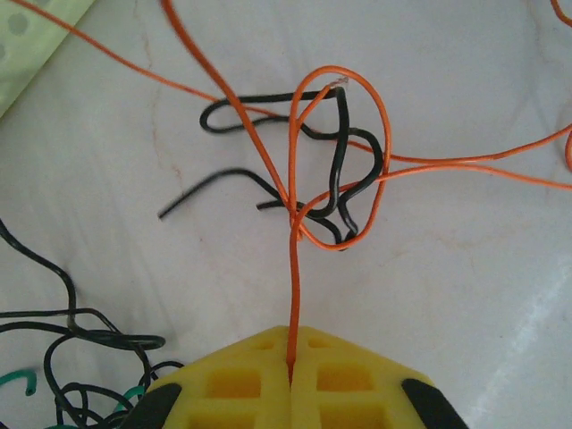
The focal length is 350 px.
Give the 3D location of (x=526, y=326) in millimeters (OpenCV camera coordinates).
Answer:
(89, 42, 129)

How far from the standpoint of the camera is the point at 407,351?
0.132m

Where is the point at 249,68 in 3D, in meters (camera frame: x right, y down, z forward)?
(-0.016, -0.064, 0.153)

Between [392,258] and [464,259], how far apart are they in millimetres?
27

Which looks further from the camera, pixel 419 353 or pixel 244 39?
pixel 244 39

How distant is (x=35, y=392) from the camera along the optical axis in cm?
14.5

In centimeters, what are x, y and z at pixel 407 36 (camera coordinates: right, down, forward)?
(5.1, -7.5, 14.7)

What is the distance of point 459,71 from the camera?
0.469ft

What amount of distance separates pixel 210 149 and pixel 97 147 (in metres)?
0.052

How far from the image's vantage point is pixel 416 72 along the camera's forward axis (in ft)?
0.476

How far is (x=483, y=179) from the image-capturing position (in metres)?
0.137

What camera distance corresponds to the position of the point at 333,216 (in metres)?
0.141

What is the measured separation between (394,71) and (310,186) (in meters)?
0.060

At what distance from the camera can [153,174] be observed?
15.1 cm

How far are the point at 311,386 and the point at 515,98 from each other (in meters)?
0.139

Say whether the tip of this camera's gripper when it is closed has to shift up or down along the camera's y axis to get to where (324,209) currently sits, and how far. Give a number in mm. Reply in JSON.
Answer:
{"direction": "up", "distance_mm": 36}

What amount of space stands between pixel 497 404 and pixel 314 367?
99 millimetres

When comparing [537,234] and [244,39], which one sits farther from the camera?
[244,39]

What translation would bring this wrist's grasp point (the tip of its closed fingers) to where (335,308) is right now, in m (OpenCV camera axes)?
(0.018, 0.002, 0.043)

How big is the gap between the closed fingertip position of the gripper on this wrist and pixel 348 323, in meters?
0.048

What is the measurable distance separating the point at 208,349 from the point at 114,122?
106 millimetres

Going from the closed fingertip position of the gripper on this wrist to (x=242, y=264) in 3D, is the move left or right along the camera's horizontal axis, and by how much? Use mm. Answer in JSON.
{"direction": "left", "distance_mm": 19}

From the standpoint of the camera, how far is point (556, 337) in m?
0.127

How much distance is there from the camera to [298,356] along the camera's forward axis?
7.4cm

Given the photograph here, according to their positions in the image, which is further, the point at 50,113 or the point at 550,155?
the point at 50,113
